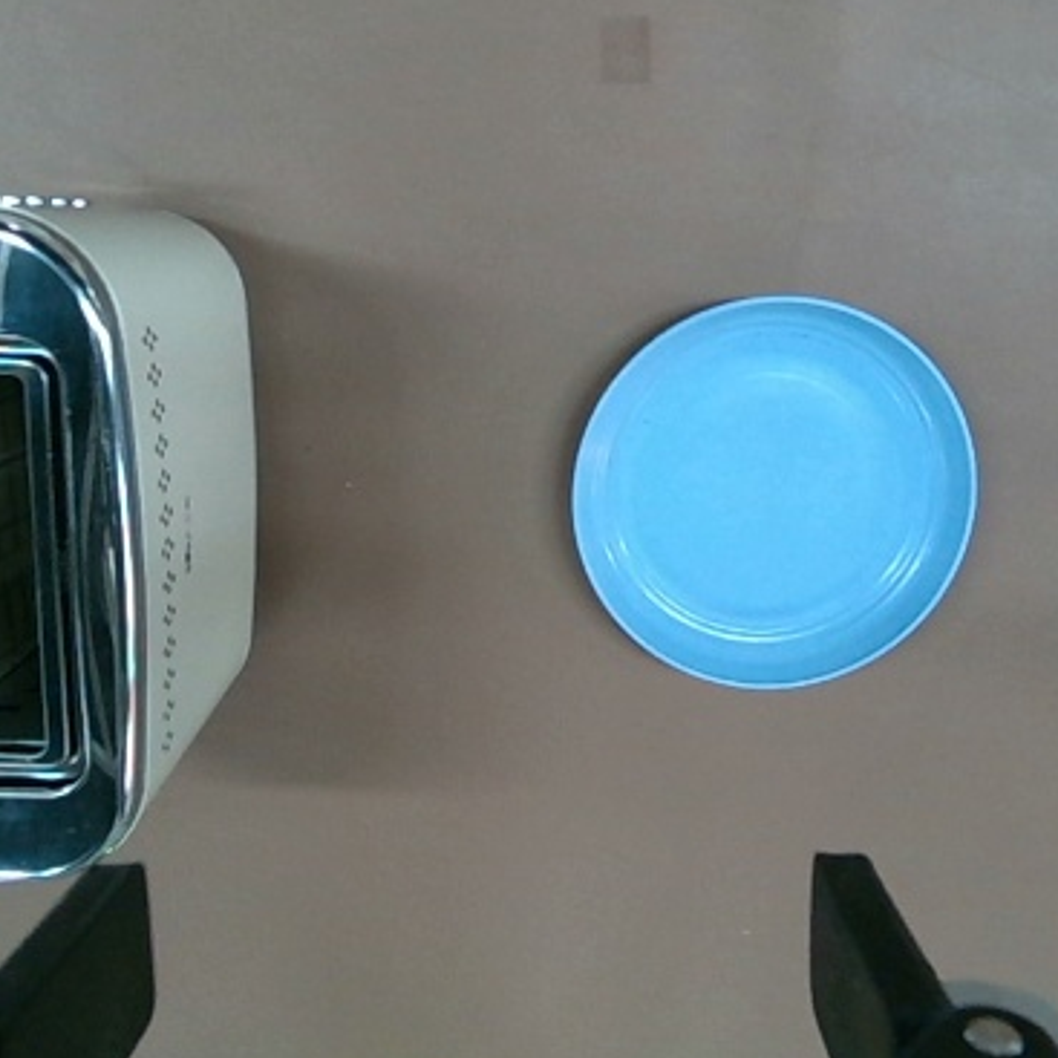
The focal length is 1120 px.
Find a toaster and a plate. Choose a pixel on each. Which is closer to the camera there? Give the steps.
Toaster: at (41, 356), depth ≈ 36.8 cm
Plate: at (776, 477), depth ≈ 56.2 cm
Compare the depths: 36.8 < 56.2
Closer to the camera: toaster
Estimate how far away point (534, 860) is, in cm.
61.4
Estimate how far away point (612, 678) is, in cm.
59.1
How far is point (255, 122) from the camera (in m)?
0.527
